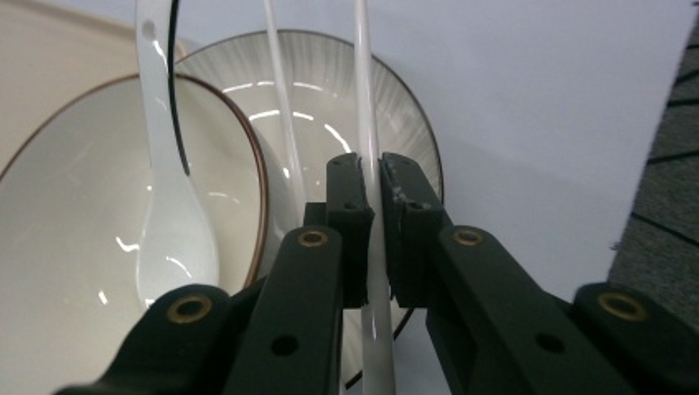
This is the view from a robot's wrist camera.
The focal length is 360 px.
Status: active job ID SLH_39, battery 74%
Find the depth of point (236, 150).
14.6 centimetres

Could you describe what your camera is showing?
My black gripper jaws are closed around a thin white stick, with a white spoon and pale round dishes on a light surface below.

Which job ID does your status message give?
The active job ID is SLH_39.

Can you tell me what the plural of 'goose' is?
Geese

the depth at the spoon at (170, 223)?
14.8 centimetres

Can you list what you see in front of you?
White spoon, dishes, thin white sticks, black gripper

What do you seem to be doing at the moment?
I seem to be gripping a thin white stick above some dishes.

